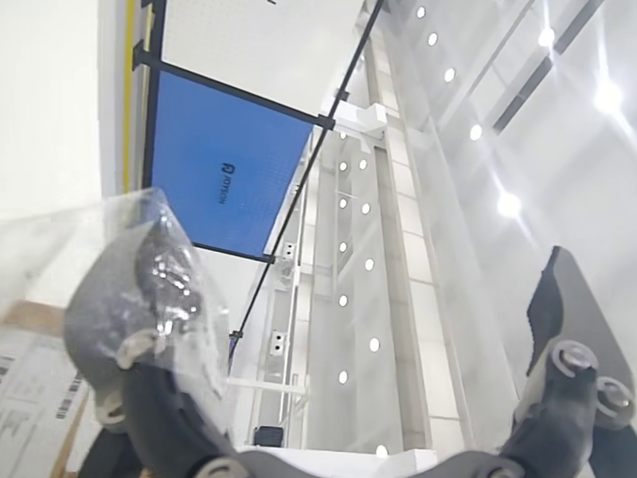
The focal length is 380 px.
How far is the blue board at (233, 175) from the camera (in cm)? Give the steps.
True span ≈ 94.5 cm
Edges: (153, 147), (286, 194)
Span in the image = √((286 - 153)² + (194 - 147)²) = 141 px
Distance = focal length × true span / span in the image = 380 × 94.5 / 141 = 254.7 cm
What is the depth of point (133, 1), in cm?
181.2
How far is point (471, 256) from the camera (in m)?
6.030
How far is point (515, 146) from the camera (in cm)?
549.3
